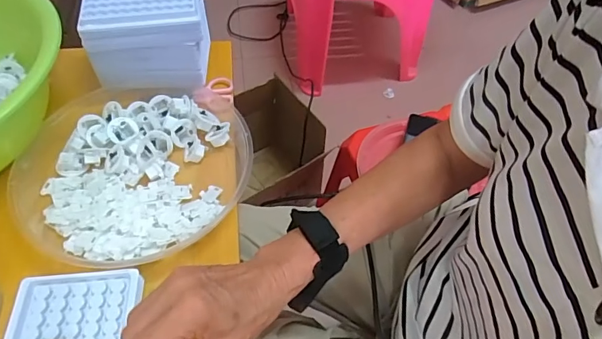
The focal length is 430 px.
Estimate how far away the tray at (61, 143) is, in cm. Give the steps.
Edge pixels: (9, 175), (249, 175)
Physical size ≈ 26.7 cm
Apparent size = 249 - 9 = 240 px
Distance = focal length · physical size / apparent size = 430 · 26.7 / 240 = 47.8 cm
